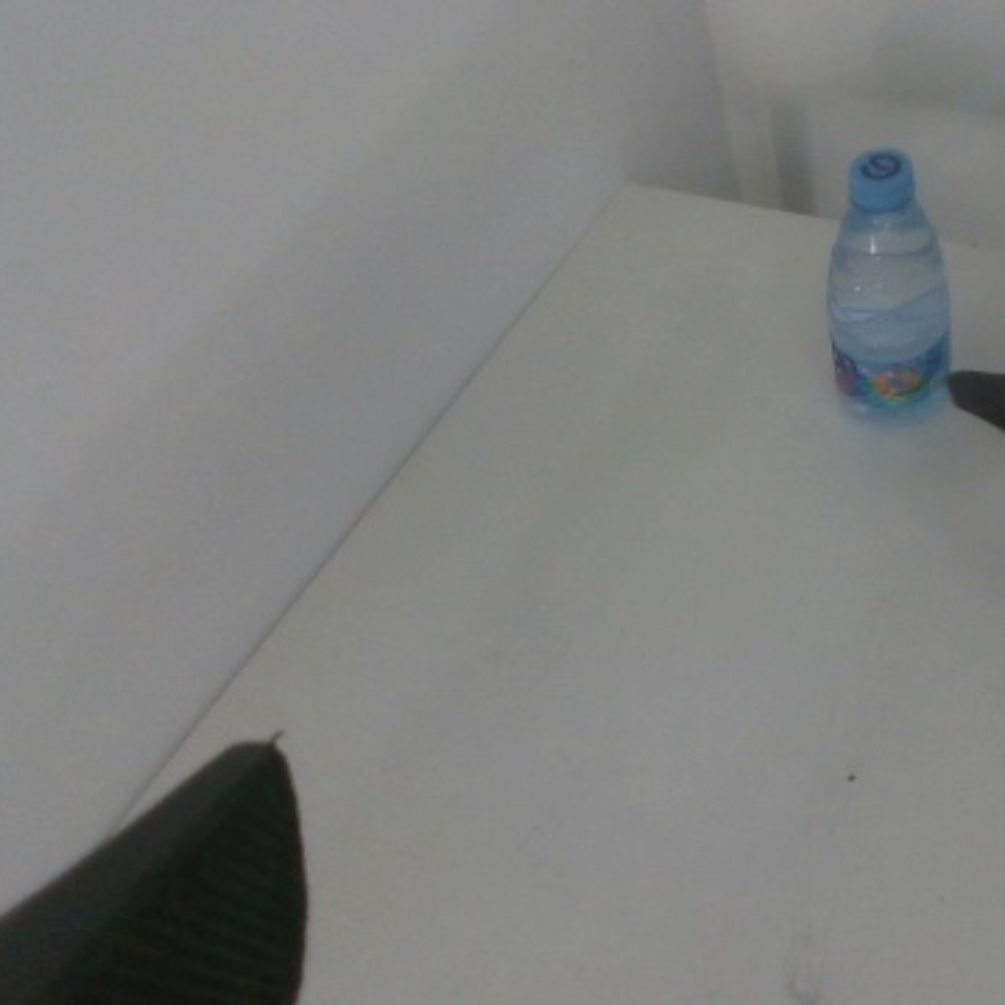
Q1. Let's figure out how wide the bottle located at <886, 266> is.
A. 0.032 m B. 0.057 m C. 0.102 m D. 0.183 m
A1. B. 0.057 m

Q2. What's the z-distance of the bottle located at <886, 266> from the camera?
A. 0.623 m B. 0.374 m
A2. A. 0.623 m

